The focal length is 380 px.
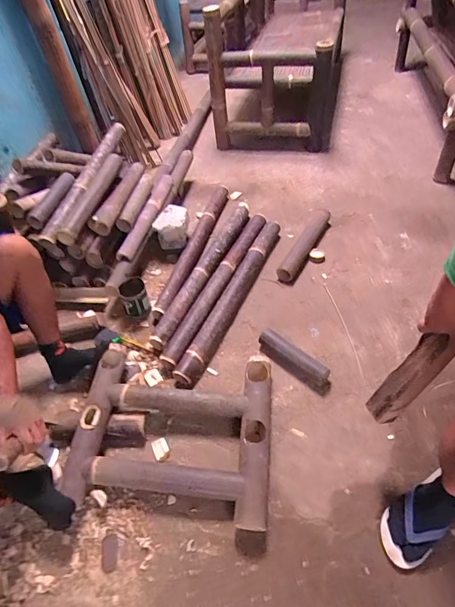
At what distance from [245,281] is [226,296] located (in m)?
0.107

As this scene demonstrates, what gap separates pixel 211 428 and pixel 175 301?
1.564 feet

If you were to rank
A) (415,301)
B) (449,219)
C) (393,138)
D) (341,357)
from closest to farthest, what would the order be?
(341,357) → (415,301) → (449,219) → (393,138)

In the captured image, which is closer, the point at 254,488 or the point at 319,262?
the point at 254,488

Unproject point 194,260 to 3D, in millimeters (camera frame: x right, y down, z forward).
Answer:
(-133, -170, 1497)

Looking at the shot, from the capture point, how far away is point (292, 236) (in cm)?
163.1

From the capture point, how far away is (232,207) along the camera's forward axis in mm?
1765

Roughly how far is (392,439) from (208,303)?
0.702 m

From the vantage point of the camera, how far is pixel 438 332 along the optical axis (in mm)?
709

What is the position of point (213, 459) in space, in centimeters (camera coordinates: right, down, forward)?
(-4.0, 42.9, 103.3)

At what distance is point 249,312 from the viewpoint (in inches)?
53.37

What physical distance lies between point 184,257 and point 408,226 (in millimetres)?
981

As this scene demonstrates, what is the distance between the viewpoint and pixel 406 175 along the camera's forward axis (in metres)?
1.881

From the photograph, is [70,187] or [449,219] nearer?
[70,187]

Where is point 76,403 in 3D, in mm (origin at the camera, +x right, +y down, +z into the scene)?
(-470, 313, 1175)

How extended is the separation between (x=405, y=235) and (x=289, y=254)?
51.0cm

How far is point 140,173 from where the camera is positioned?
5.485 feet

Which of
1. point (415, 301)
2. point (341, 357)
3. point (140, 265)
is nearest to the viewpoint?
point (341, 357)

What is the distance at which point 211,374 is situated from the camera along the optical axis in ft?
3.940

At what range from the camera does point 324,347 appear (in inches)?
48.36

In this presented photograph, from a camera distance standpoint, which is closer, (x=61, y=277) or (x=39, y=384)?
(x=39, y=384)

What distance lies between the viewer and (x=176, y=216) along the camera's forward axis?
61.00 inches

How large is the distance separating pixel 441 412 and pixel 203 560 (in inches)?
29.31
